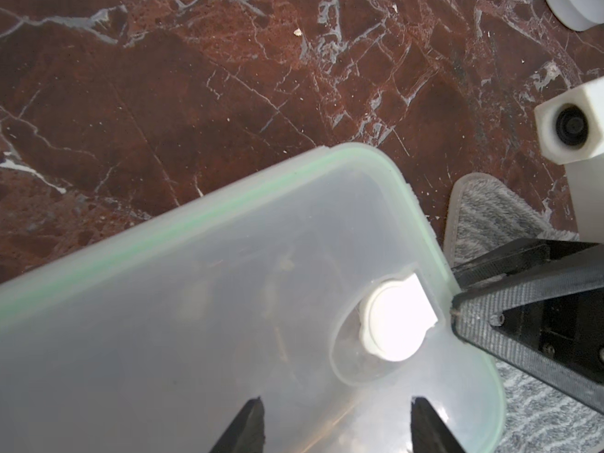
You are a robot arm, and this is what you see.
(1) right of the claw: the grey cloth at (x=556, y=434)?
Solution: Yes.
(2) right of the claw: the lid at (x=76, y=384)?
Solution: No.
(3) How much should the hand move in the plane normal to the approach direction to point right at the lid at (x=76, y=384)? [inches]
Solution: To line the gripper up with the lid at (x=76, y=384) in its own frame, it should move 4.6 in to the left and 1.2 in down.
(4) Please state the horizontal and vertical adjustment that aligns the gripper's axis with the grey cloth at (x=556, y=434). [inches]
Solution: Move 6.6 in to the right and 5.6 in down.
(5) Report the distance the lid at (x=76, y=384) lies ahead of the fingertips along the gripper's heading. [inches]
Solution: 1.4 in more.
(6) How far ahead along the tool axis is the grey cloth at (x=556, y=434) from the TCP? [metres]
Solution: 0.085 m.
